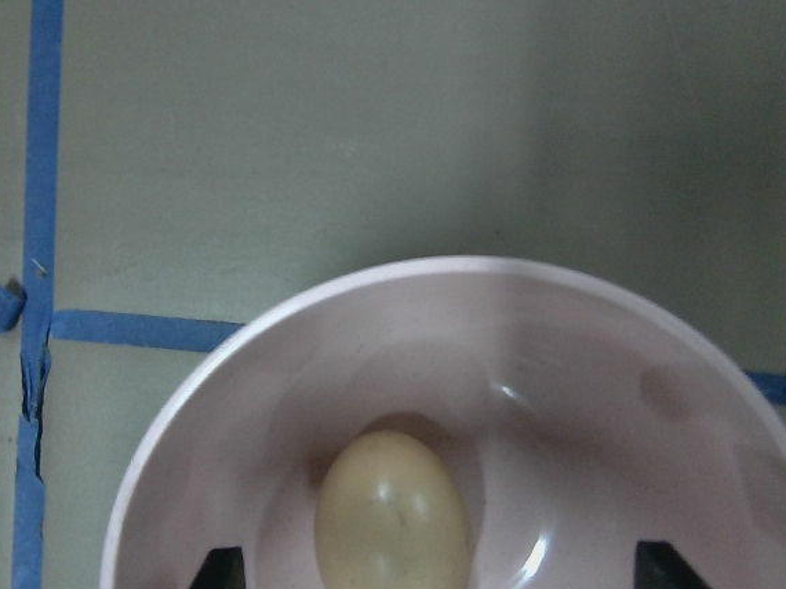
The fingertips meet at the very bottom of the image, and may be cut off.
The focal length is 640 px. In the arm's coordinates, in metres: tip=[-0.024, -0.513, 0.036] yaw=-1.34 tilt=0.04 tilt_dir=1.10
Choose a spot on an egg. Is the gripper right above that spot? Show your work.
Egg: pixel (392, 534)
Where the gripper would land: (435, 562)
Gap right in the picture ≈ -0.011 m
Gap up in the picture ≈ 0.007 m
Picture right, in the arm's axes = (cos(yaw), sin(yaw)) = (cos(-1.34), sin(-1.34)) = (0.229, -0.973)
Picture up, in the arm's axes = (-sin(yaw), cos(yaw)) = (0.973, 0.229)
Move = gap right × picture right + gap up × picture up = -0.011 × (0.229, -0.973) + 0.007 × (0.973, 0.229) = (0.004, 0.012) m
New position = tip + move = (-0.024, -0.513) + (0.004, 0.012) = (-0.020, -0.501) m
Length of the move = √(0.004² + 0.012²) = 0.013 m
Lined up (within 0.02 m)? 0.013 < 0.02, so yes
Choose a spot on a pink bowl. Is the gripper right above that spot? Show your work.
Pink bowl: pixel (592, 426)
Where the gripper would land: (435, 562)
Gap right in the picture ≈ 0.043 m
Gap up in the picture ≈ 0.031 m
Picture right, in the arm's axes = (cos(yaw), sin(yaw)) = (cos(-1.34), sin(-1.34)) = (0.229, -0.973)
Picture up, in the arm's axes = (-sin(yaw), cos(yaw)) = (0.973, 0.229)
Move = gap right × picture right + gap up × picture up = 0.043 × (0.229, -0.973) + 0.031 × (0.973, 0.229) = (0.040, -0.035) m
New position = tip + move = (-0.024, -0.513) + (0.040, -0.035) = (0.016, -0.548) m
Length of the move = √(0.040² + (-0.035)²) = 0.053 m
Lined up (within 0.02 m)? 0.053 ≥ 0.02, so no
